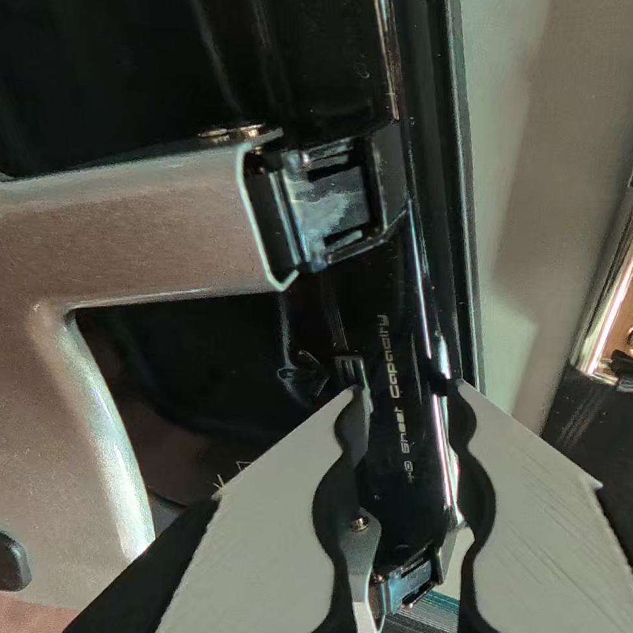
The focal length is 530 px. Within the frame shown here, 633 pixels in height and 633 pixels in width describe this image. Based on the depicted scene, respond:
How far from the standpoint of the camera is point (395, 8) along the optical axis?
122 millimetres

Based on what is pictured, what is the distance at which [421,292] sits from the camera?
136 mm

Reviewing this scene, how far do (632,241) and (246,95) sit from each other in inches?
3.72

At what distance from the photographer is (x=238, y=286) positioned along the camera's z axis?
106 mm

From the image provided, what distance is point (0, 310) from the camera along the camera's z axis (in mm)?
126

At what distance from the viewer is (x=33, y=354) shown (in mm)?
129

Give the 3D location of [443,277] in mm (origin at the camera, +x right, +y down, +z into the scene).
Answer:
(35, -10, 143)

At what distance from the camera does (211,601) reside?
71mm

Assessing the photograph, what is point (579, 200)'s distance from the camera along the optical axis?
0.440ft

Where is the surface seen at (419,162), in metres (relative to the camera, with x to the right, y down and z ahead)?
(0.025, -0.034, 0.131)

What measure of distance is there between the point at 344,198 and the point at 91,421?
0.081 meters

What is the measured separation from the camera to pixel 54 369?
0.130m

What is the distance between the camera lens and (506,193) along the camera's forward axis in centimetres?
14.1

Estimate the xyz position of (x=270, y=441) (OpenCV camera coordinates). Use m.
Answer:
(-0.016, 0.049, 0.202)
